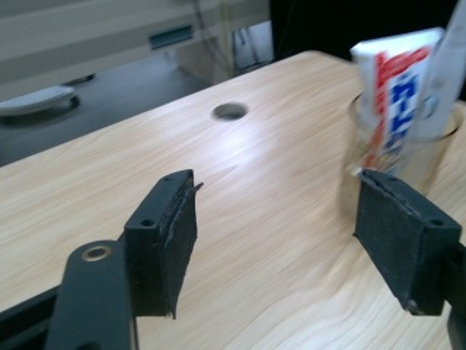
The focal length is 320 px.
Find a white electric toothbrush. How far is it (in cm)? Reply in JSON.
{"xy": [449, 66], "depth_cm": 20.0}
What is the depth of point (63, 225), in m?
0.304
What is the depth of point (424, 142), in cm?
22.0
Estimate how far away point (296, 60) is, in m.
0.567
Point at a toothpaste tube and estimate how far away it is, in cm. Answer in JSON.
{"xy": [393, 57], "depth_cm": 19.8}
